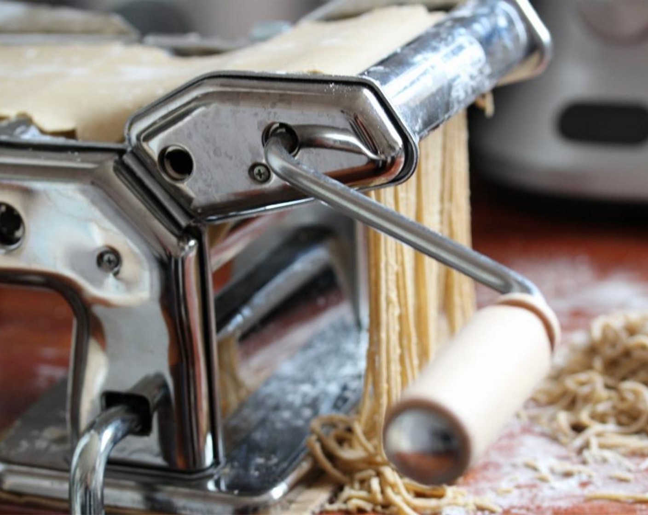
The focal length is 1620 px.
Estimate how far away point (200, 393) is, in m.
0.67
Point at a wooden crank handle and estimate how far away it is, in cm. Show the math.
Location: (471, 389)
Edges: (401, 472), (545, 304)
Apparent span = √((545 - 401)² + (472 - 304)²) = 221 px
Actual span ≈ 6.9 cm
Depth = focal length · actual span / apparent span = 1620 · 6.9 / 221 = 50.6 cm
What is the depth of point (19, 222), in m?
0.66
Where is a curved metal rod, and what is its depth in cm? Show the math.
Location: (390, 221)
Edges: (264, 151), (540, 294)
Apparent span = √((540 - 264)² + (294 - 151)²) = 311 px
Actual span ≈ 10.8 cm
Depth = focal length · actual span / apparent span = 1620 · 10.8 / 311 = 56.3 cm
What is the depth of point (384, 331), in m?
0.72
